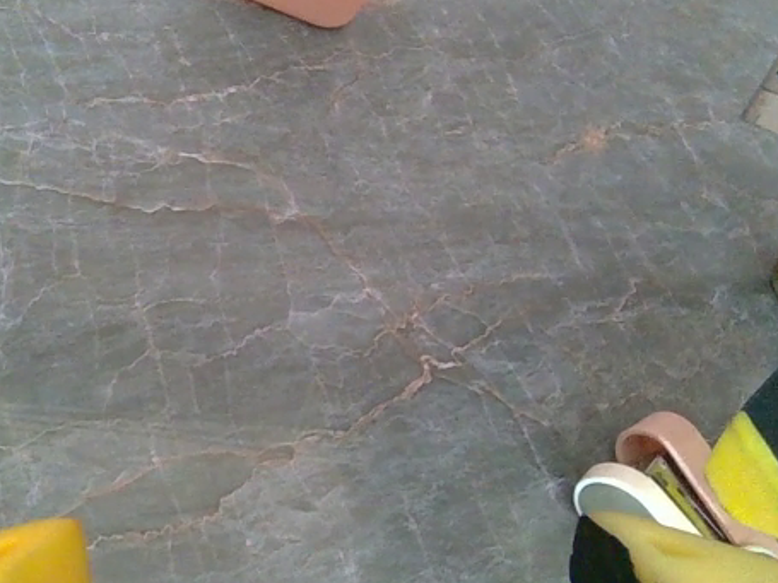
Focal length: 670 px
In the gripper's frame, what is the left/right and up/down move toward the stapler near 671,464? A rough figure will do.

right by 0.10 metres, then down by 0.06 metres

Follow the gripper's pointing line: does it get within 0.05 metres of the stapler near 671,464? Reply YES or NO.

NO

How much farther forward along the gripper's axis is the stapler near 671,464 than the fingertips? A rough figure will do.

0.09 metres

